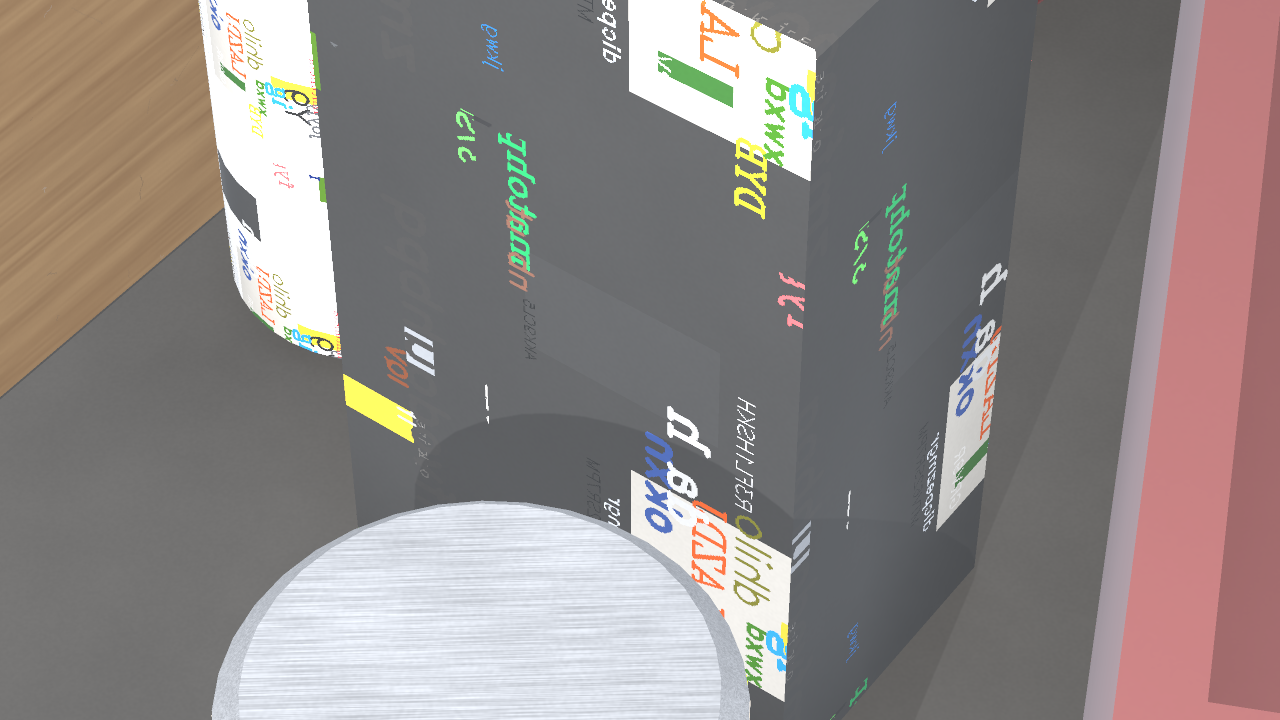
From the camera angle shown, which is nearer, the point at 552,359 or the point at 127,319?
the point at 552,359

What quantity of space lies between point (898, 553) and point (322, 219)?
0.412 ft

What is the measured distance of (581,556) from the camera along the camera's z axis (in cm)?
47.1

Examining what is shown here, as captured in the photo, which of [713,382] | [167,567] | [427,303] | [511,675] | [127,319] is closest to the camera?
[511,675]

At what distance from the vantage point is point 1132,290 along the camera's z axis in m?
0.66

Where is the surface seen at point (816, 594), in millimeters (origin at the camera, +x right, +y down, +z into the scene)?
(29, 39, 548)

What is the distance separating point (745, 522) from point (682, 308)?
0.142ft

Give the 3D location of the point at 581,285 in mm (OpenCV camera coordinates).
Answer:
(-9, -12, 521)

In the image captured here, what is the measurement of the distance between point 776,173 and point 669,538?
0.10 metres

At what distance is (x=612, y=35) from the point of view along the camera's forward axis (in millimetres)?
478

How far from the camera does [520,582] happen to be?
0.47 m

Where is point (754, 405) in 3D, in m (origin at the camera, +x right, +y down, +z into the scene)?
(0.018, 0.007, 0.512)

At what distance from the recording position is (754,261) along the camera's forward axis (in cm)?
49.0

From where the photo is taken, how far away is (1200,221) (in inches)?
14.16

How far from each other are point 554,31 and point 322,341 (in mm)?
166

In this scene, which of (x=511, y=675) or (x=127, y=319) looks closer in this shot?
(x=511, y=675)

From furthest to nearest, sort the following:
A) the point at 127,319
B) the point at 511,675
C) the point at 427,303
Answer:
1. the point at 127,319
2. the point at 427,303
3. the point at 511,675

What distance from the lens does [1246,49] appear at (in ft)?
1.24

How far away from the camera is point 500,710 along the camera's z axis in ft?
1.48

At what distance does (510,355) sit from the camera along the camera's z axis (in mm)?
546

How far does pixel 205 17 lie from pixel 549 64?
0.13 metres

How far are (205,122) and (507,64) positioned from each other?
0.81 m

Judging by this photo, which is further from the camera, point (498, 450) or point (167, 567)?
point (167, 567)
